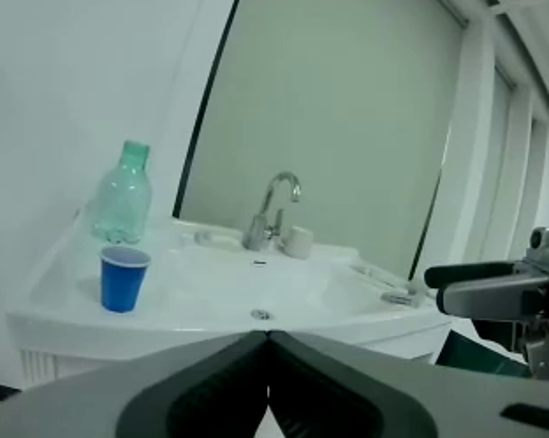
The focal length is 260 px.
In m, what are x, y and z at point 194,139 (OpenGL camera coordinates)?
(-0.271, 0.267, -0.848)

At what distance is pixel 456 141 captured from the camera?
61.14 inches

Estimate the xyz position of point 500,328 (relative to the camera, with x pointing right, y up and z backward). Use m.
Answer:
(0.206, -0.102, -0.194)

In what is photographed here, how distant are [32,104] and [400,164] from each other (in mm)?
1587

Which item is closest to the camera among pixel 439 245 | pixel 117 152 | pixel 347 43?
pixel 117 152

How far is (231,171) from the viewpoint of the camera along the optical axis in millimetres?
948

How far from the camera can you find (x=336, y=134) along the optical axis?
113.0cm

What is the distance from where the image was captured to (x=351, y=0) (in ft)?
3.38

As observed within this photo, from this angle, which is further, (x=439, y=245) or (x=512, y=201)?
(x=512, y=201)

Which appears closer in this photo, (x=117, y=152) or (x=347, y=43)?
(x=117, y=152)

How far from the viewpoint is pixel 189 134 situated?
0.73 m

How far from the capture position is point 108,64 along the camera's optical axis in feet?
1.94

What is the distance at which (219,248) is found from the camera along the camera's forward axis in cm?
73.7

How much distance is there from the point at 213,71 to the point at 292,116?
1.169 feet

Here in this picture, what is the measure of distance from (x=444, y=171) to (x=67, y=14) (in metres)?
2.07

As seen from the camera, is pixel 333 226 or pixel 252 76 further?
pixel 333 226

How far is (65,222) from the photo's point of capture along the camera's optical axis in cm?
63.6

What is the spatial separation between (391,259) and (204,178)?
116.2cm

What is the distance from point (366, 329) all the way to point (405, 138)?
3.995ft

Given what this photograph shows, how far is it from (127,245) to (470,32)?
247.9cm

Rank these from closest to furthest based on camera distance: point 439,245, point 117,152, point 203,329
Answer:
point 203,329 < point 117,152 < point 439,245

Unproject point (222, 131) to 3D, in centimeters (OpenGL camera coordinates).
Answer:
(-18.4, 31.3, -90.0)

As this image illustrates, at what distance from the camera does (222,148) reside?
0.91 m
